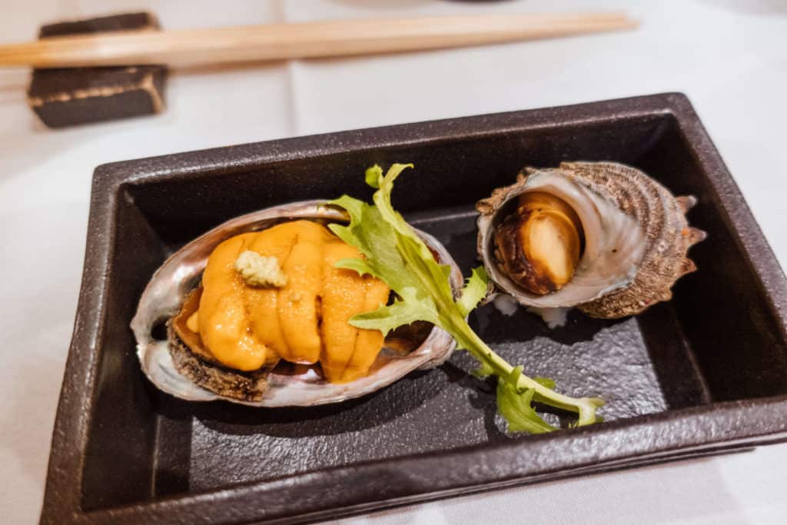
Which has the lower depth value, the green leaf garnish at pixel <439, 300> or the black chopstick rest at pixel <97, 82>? It's the green leaf garnish.
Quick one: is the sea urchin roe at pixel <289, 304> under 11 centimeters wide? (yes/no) Yes.
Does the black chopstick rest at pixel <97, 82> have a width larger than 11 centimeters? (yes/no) No.
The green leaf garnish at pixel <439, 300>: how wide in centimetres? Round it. About 3 centimeters, judging by the image.
